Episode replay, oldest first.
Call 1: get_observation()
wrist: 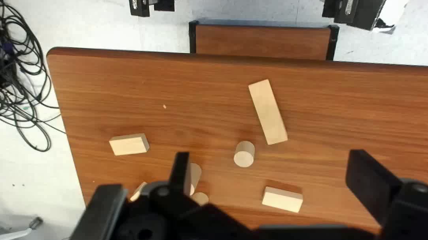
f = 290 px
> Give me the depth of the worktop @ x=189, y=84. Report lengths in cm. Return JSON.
{"value_cm": 42.7}
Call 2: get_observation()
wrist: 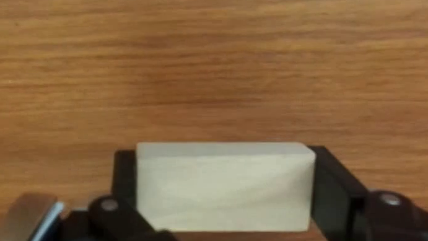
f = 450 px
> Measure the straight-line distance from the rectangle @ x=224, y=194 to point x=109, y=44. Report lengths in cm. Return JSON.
{"value_cm": 8.3}
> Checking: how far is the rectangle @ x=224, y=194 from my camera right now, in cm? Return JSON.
{"value_cm": 15.7}
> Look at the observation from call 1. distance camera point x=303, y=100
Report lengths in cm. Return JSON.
{"value_cm": 40.0}
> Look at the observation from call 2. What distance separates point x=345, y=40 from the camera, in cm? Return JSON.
{"value_cm": 20.1}
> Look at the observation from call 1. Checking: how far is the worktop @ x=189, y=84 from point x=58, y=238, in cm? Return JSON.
{"value_cm": 209.0}
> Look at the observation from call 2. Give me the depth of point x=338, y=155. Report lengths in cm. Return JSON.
{"value_cm": 21.6}
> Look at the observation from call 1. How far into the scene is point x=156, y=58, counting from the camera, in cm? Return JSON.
{"value_cm": 42.1}
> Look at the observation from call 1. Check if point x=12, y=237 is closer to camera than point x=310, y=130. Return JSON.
{"value": false}
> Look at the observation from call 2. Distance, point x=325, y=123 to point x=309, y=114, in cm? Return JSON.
{"value_cm": 0.8}
